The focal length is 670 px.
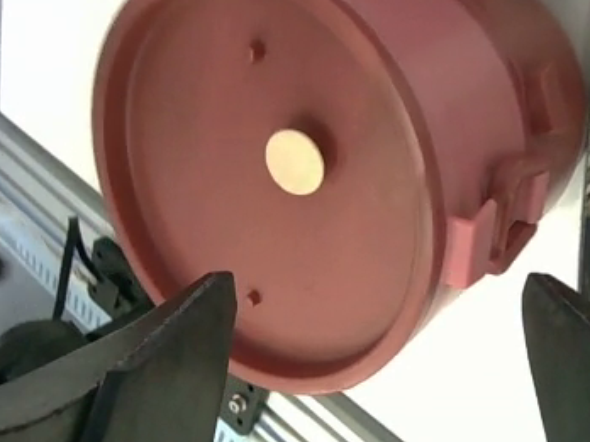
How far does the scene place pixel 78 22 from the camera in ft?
1.699

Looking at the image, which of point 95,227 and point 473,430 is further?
point 95,227

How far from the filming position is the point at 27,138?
24.45 inches

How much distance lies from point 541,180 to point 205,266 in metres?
0.125

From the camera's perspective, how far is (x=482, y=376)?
0.383 m

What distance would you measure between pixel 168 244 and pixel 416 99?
12.8 cm

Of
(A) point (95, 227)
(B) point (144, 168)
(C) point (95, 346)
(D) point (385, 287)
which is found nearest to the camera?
(C) point (95, 346)

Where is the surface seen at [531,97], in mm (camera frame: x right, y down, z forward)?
(80, -42, 217)

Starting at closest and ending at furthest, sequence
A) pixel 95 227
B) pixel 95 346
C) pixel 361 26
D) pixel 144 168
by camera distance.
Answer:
pixel 95 346 < pixel 361 26 < pixel 144 168 < pixel 95 227

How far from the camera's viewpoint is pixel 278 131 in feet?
0.680

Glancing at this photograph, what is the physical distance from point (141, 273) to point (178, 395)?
157 millimetres

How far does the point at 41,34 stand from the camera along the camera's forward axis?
55.4 centimetres

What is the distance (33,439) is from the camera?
0.231 feet

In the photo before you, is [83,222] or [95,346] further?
[83,222]

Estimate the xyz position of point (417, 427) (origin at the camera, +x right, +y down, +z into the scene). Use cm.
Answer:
(8.0, 13.4, 42.8)

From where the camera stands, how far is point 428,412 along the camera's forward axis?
1.375 feet

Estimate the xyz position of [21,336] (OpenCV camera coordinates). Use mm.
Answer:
(-177, 75, 462)

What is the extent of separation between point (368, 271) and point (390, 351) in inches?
0.97

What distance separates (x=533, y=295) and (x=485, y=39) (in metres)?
0.109

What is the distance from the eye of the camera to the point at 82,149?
1.868 ft

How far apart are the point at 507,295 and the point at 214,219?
188 mm

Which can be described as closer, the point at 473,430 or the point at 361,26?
the point at 361,26

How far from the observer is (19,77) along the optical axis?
594mm
